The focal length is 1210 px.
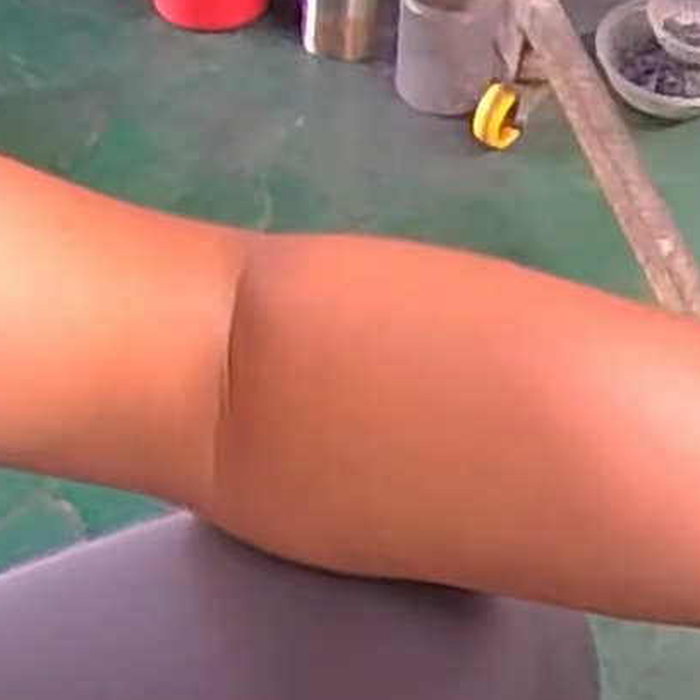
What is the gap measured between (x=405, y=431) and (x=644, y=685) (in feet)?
2.13

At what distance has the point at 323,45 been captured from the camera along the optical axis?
1252mm

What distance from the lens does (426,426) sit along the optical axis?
11.20 inches

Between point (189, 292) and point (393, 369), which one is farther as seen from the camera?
point (189, 292)

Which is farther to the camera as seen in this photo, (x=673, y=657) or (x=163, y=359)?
(x=673, y=657)

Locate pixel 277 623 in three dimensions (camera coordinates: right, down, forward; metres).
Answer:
(-0.020, 0.075, 0.343)

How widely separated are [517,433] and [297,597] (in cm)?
10.3

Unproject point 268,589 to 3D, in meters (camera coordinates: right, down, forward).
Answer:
(-0.022, 0.066, 0.347)

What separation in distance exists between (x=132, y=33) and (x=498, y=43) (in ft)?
1.33

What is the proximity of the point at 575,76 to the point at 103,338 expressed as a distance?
0.79 meters

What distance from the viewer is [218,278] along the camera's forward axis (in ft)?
1.07

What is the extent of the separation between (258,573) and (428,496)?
0.08 metres

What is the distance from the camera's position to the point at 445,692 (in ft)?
1.06

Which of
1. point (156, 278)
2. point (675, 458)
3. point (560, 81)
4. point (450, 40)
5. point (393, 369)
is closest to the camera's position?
point (675, 458)

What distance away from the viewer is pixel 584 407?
25.4cm

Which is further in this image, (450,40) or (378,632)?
(450,40)

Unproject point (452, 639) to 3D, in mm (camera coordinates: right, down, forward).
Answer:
(27, 76, 325)

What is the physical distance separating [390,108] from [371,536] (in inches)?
38.98

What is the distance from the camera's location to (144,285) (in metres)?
0.32

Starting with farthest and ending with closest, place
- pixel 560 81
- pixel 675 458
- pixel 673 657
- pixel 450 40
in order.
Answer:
pixel 450 40, pixel 560 81, pixel 673 657, pixel 675 458

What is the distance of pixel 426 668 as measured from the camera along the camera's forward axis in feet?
1.06

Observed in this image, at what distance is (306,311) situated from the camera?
1.018 ft

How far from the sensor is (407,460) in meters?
0.29
